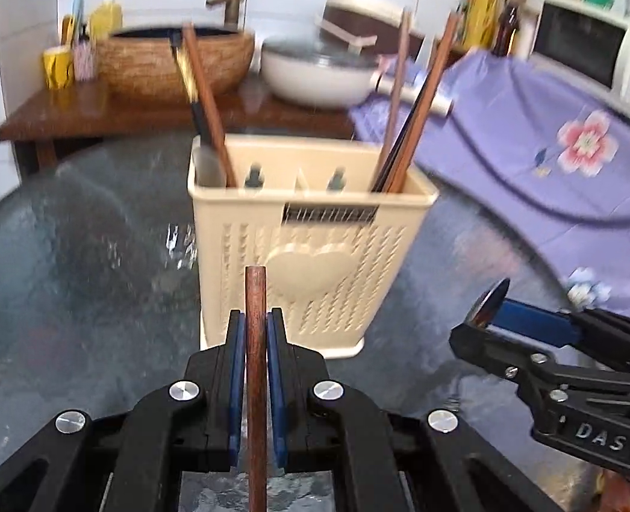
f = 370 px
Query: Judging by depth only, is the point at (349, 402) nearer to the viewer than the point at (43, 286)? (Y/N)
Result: Y
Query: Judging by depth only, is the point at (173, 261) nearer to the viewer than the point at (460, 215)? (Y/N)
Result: Y
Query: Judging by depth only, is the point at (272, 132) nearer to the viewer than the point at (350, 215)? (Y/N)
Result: N
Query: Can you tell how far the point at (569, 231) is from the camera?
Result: 65.7 centimeters
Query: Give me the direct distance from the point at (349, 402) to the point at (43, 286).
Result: 33.7 centimeters
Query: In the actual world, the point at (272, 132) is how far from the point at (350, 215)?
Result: 50.8 centimeters
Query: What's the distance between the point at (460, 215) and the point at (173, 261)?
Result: 41.4 centimeters
